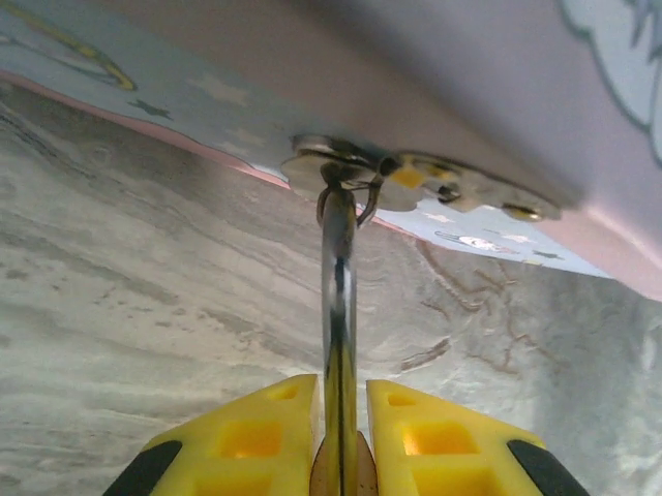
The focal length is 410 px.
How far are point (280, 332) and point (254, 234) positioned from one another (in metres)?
0.027

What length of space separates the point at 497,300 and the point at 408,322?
0.050 m

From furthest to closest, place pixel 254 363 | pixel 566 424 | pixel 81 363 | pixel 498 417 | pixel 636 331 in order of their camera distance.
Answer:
pixel 636 331 > pixel 566 424 > pixel 498 417 > pixel 254 363 > pixel 81 363

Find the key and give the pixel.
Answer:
(339, 279)

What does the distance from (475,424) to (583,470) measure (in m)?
0.241

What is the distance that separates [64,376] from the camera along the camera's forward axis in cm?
7.9

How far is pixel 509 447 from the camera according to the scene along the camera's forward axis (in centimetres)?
6.0

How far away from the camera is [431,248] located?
0.441ft

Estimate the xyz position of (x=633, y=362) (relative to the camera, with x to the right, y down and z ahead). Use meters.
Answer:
(0.198, 0.076, 0.267)

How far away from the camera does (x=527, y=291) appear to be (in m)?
0.174

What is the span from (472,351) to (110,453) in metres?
0.124

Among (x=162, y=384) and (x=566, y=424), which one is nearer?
(x=162, y=384)

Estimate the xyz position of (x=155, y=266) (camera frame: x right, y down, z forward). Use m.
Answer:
(-0.038, 0.004, 0.085)

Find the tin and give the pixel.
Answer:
(465,62)

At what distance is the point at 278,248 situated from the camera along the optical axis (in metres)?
0.102

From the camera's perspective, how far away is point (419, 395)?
7.9 centimetres

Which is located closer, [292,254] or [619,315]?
[292,254]

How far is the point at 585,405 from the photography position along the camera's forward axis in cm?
23.1

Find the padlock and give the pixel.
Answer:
[339,309]

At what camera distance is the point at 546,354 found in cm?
19.4
